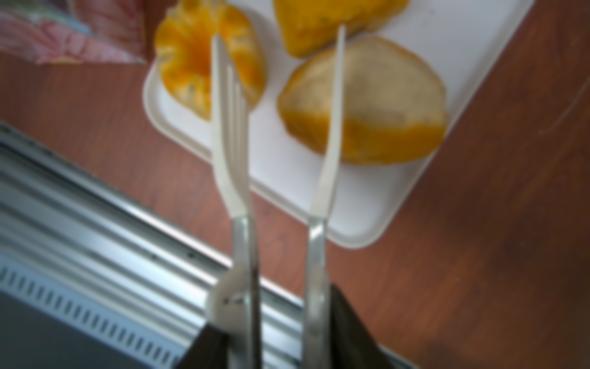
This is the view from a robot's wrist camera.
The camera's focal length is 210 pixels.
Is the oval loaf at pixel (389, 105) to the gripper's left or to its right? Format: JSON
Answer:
{"result": "right"}
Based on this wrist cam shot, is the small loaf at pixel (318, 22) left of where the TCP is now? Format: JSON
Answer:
{"result": false}
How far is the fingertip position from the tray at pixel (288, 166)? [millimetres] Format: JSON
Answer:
{"result_mm": 133}
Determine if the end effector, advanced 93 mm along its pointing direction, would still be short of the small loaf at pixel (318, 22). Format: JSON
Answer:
{"result": true}
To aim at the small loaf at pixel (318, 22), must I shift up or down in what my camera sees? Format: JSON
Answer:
{"result": "up"}
